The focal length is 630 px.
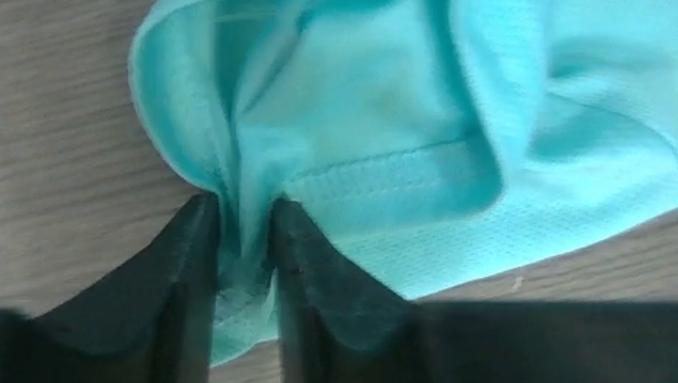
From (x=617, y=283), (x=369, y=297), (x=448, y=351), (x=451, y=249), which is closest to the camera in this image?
(x=448, y=351)

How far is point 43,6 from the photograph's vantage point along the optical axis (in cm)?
12.8

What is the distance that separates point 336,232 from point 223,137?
0.032 meters

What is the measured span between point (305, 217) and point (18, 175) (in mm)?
68

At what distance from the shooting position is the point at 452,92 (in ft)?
0.445

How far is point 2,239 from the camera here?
0.141m

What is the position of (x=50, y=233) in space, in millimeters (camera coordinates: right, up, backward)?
(-68, -10, -142)

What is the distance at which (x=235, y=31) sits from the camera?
0.130 metres

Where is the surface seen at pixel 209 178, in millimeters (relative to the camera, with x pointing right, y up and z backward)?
(-29, 3, -136)

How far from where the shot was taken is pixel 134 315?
8.0cm

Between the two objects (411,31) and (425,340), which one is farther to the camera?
(411,31)

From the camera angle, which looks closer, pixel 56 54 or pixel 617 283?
pixel 56 54

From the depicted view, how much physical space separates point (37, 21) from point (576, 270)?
0.476 ft

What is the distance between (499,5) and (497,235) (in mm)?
53

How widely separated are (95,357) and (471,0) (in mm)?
103

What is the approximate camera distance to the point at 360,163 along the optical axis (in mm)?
139

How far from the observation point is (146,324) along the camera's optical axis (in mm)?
76

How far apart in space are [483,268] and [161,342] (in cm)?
9.9

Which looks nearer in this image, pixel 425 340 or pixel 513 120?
pixel 425 340

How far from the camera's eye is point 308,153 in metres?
0.136

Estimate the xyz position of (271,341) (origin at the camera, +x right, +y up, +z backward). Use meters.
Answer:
(-0.017, -0.037, -0.160)

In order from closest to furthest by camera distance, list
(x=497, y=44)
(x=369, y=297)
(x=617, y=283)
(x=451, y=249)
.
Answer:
(x=369, y=297) < (x=497, y=44) < (x=451, y=249) < (x=617, y=283)

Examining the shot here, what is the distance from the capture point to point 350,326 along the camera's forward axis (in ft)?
0.259
